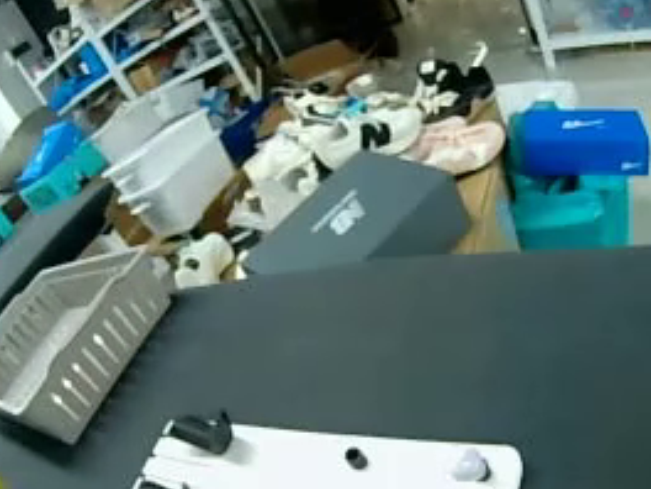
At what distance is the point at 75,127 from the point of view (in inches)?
92.16

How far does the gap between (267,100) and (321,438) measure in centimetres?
347.0

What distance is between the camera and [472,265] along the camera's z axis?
420 mm

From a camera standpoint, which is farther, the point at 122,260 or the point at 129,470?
the point at 122,260

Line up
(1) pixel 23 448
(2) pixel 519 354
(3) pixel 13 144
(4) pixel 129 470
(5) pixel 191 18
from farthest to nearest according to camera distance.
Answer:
(3) pixel 13 144, (5) pixel 191 18, (1) pixel 23 448, (4) pixel 129 470, (2) pixel 519 354

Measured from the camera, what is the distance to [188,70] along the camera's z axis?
370.8 centimetres

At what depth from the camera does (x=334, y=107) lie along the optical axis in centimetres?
132.4

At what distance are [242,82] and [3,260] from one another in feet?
7.865

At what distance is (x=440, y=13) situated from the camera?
15.705 feet

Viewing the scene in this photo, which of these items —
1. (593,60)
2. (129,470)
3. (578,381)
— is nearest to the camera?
(578,381)

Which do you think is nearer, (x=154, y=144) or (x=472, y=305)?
(x=472, y=305)

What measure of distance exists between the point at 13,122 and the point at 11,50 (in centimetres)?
76.5

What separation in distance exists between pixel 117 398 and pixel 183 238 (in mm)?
1526

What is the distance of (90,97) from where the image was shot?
4.313m

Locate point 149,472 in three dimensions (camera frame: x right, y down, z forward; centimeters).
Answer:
(-15.1, 18.2, 38.5)

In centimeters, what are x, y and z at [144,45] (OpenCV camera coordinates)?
(-145.2, -166.0, 383.6)

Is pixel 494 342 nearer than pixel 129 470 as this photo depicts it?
Yes

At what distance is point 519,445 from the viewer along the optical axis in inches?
10.58

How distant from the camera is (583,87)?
2.371 metres

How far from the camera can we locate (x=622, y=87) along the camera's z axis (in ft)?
7.321

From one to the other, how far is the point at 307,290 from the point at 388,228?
1.011 ft

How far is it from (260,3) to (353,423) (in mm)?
3661

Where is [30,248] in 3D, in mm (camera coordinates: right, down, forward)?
(-930, -34, 1468)
